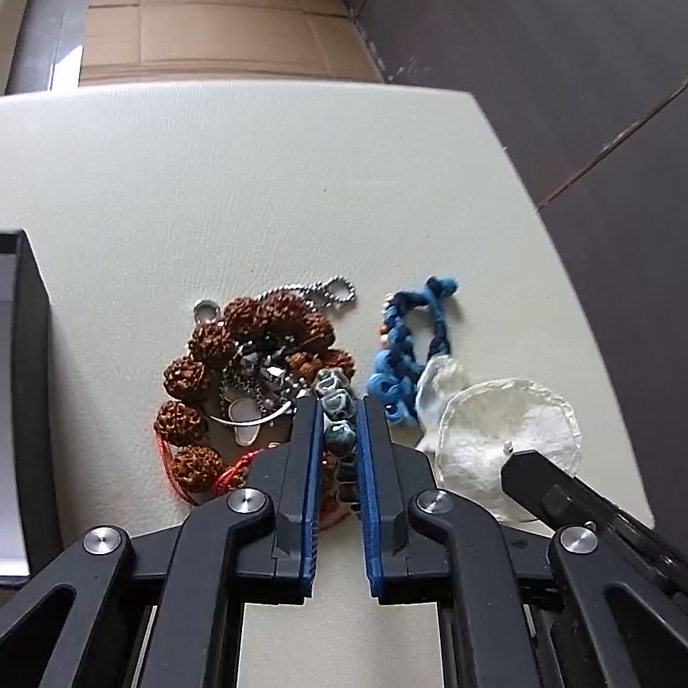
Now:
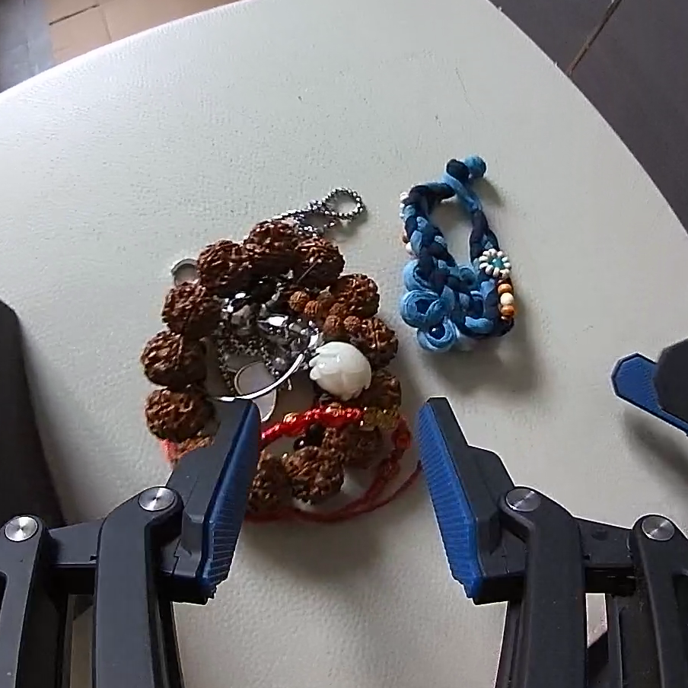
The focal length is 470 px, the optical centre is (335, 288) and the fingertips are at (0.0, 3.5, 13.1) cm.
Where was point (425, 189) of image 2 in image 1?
[406, 295]
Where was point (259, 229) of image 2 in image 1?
[281, 298]
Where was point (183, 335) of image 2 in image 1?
[204, 364]
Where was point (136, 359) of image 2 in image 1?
[148, 369]
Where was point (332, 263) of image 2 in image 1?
[327, 338]
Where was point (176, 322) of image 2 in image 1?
[201, 352]
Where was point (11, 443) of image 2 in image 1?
[35, 410]
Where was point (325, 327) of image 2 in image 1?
[311, 385]
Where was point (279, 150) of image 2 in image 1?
[299, 230]
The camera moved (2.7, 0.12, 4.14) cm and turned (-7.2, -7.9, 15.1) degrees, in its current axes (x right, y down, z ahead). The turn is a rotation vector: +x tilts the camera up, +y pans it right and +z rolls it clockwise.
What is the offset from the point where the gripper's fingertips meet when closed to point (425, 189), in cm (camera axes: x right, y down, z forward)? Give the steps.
In image 1: (406, 295)
Lens distortion: small
Corrected for the turn = (406, 295) rotated by (7.2, 7.9, -15.1) degrees = (466, 207)
Shift in x = 466 − 425 = 41 px
Pixels from centre = 466 − 335 = 131 px
Depth = (focal length × move right − pixels from centre × move ahead) ÷ shift = (470 × 2.7 − 131 × 4.14) ÷ 41 = (1269 − 542.34) ÷ 41 = 726.66 ÷ 41 = 17.7 cm
Right of the camera ≈ 3.5 cm
Down from the camera ≈ -3.9 cm
Offset = (right, down, depth) − fingertips = (3.5, -3.9, 17.7) − (0.0, 3.5, 13.1) = (3.5, -7.4, 4.6) cm
Would closing now pinch that exact spot? no
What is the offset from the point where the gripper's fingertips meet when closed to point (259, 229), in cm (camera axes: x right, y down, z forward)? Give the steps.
In image 1: (281, 298)
Lens distortion: small
Corrected for the turn = (281, 298) rotated by (7.2, 7.9, -15.1) degrees = (342, 245)
Shift in x = 342 − 259 = 83 px
Pixels from centre = 342 − 335 = 7 px
Depth = (focal length × move right − pixels from centre × move ahead) ÷ shift = (470 × 2.7 − 7 × 4.14) ÷ 83 = (1269 − 28.98) ÷ 83 = 1240.02 ÷ 83 = 14.9 cm
Right of the camera = (x − centre x) × depth ÷ focal length = (259 − 335) × 14.9 ÷ 470 = -2.4 cm
Down from the camera = (y − centre y) × depth ÷ focal length = (229 − 288) × 14.9 ÷ 470 = -1.9 cm
Offset = (right, down, depth) − fingertips = (-2.4, -1.9, 14.9) − (0.0, 3.5, 13.1) = (-2.4, -5.4, 1.8) cm
Would closing now pinch that exact spot? no
